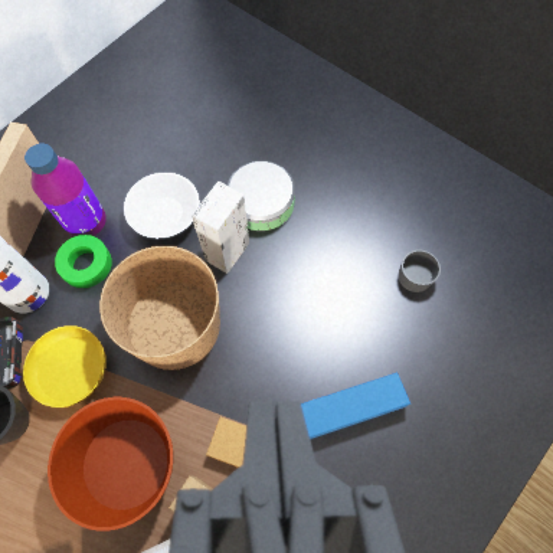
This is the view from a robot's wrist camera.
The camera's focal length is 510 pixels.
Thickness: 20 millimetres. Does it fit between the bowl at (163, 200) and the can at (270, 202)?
yes

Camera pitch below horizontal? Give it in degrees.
~67°

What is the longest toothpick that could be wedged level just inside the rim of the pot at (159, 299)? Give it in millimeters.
~117 millimetres

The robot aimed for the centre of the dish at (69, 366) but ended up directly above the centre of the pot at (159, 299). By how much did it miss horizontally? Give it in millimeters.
~125 millimetres

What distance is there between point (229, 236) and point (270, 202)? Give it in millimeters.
~87 millimetres

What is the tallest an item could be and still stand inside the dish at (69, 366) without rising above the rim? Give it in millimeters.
~16 millimetres

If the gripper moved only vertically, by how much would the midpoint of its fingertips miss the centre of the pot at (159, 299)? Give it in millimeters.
~198 millimetres

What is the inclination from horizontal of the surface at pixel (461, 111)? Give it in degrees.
~90°

